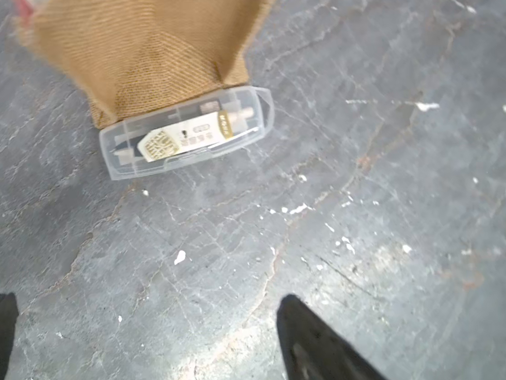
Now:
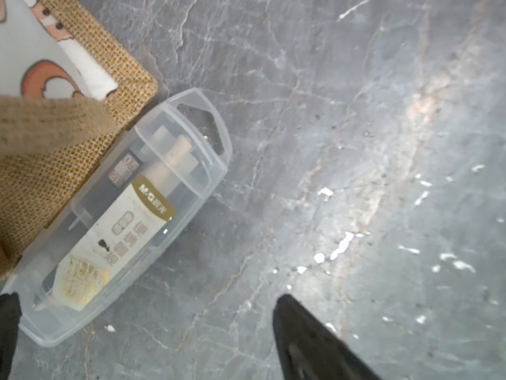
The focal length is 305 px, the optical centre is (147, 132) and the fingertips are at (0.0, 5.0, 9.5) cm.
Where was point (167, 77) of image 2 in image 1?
[253, 79]
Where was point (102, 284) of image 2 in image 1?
[172, 153]
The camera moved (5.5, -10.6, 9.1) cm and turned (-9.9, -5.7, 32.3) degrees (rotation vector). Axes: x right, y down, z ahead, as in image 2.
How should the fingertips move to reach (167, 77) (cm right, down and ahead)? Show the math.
In image 1: (253, 79)
Lens distortion: small
With the camera's turn undone = (253, 79) rotated by (9.9, 5.7, -32.3) degrees = (229, -41)
Disparity in y = -41 - 77 = -118 px
Pixels from centre = -41 - 132 = -173 px
Depth = (focal length * move down - pixels from centre * move ahead) / disparity = (305 * (-10.6) - (-173) * 9.1) / (-118) = (-3233 - (-1574.3)) / (-118) = -1658.7 / (-118) = 14.1 cm
Right of the camera = (x - centre x) * depth / focal length = (167 - 147) * 14.1 / 305 = 0.9 cm
Down from the camera = (y - centre y) * depth / focal length = (77 - 132) * 14.1 / 305 = -2.5 cm
Offset = (right, down, depth) - fingertips = (0.9, -2.5, 14.1) - (0.0, 5.0, 9.5) = (0.9, -7.5, 4.6) cm
Would the fingertips close on that exact spot? no
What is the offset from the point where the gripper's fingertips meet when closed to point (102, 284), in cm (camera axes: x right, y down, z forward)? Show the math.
In image 1: (172, 153)
Lens distortion: small
With the camera's turn undone = (172, 153) rotated by (9.9, 5.7, -32.3) degrees = (195, 77)
Disparity in y = 77 - 284 = -207 px
Pixels from centre = 77 - 132 = -55 px
Depth = (focal length * move down - pixels from centre * move ahead) / disparity = (305 * (-10.6) - (-55) * 9.1) / (-207) = (-3233 - (-500.5)) / (-207) = -2732.5 / (-207) = 13.2 cm
Right of the camera: about -1.9 cm
Down from the camera: about 6.2 cm
Offset = (right, down, depth) - fingertips = (-1.9, 6.2, 13.2) - (0.0, 5.0, 9.5) = (-1.9, 1.2, 3.7) cm
Would the fingertips close on that exact spot? no
